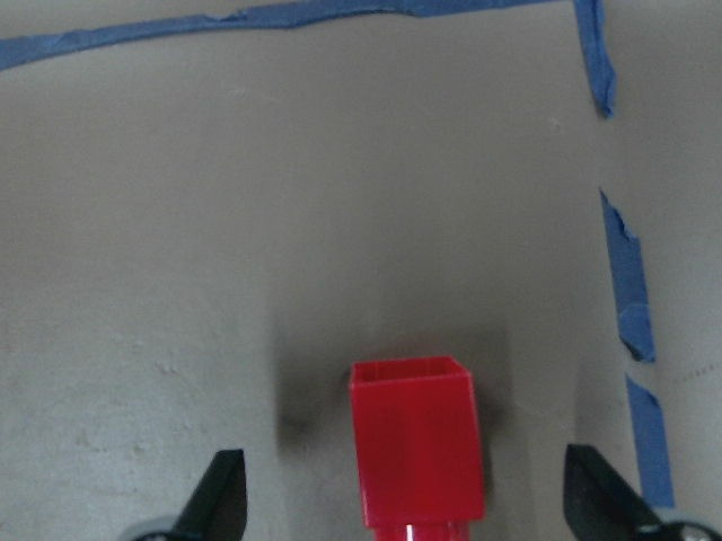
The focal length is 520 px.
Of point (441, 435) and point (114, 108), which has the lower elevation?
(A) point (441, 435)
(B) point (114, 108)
B
